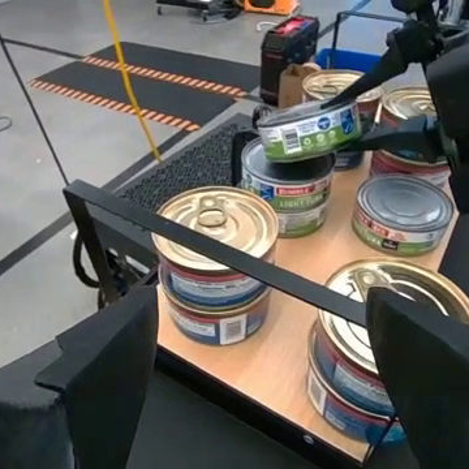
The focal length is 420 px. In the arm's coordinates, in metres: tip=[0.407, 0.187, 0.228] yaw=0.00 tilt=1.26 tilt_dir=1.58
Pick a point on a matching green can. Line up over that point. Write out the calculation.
Matching green can: pixel (288, 193)
Spot straight below the gripper: below the image
Error right in the image ≈ 0.042 m
Error up in the image ≈ 0.236 m
Image right, in the arm's axes = (cos(yaw), sin(yaw)) = (cos(0.00), sin(0.00)) = (1.000, 0.000)
Image up, in the arm's axes = (-sin(yaw), cos(yaw)) = (0.000, 1.000)
Move = error right × image right + error up × image up = 0.042 × (1.000, 0.000) + 0.236 × (0.000, 1.000) = (0.042, 0.236) m
Target = tip + move = (0.407, 0.187) + (0.042, 0.236) = (0.449, 0.423) m
Length of the move = √(0.042² + 0.236²) = 0.240 m
Lined up to begin with (within 0.02 m)? 0.240 ≥ 0.02, so no
